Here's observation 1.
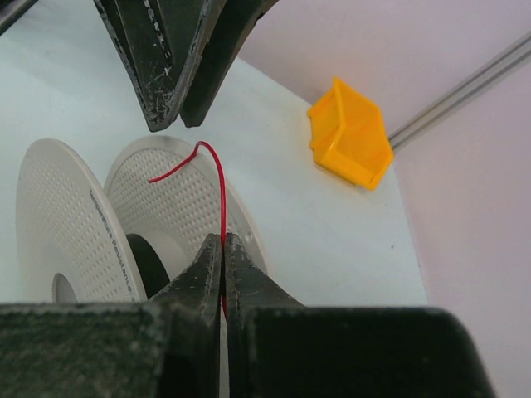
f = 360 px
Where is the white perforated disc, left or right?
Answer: Left.
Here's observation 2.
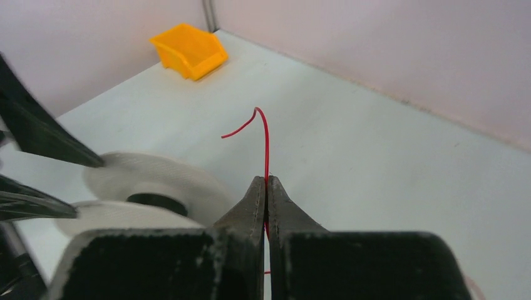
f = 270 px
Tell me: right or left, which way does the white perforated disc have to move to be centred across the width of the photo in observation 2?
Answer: Right.
